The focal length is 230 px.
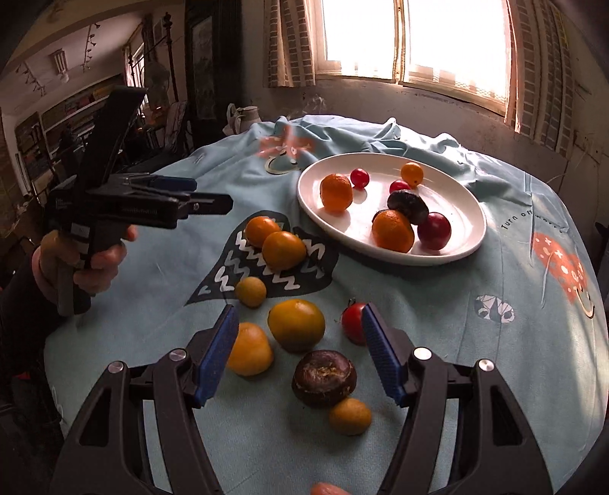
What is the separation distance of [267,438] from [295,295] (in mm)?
126

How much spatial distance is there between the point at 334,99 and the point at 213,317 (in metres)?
1.284

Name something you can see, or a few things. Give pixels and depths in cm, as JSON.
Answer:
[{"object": "yellow-orange fruit", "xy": [297, 324], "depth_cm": 15.1}, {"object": "plate", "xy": [457, 213], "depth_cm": 27.5}, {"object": "small yellow fruit", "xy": [251, 292], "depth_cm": 19.2}, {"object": "red tomato", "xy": [353, 323], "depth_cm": 16.1}, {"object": "dark brown fruit", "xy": [324, 377], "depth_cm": 12.8}]

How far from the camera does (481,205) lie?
29.5cm

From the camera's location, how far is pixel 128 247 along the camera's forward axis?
0.271 metres

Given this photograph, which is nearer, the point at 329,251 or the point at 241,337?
the point at 241,337

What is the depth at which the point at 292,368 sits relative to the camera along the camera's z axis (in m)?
0.156

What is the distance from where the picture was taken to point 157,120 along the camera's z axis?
211.0 cm

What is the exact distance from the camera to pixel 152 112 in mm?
2142

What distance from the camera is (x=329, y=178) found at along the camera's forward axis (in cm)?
26.6

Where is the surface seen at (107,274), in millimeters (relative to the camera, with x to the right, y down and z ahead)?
(-174, 23, 156)

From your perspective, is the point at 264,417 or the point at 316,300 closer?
the point at 264,417

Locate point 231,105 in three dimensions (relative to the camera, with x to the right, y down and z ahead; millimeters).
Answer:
(-408, -834, 1141)

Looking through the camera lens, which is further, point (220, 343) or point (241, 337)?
point (241, 337)

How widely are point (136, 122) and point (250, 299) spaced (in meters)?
4.130

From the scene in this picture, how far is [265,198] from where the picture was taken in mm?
328

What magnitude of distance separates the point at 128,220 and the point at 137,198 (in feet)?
0.053

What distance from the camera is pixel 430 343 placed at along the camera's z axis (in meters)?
0.157
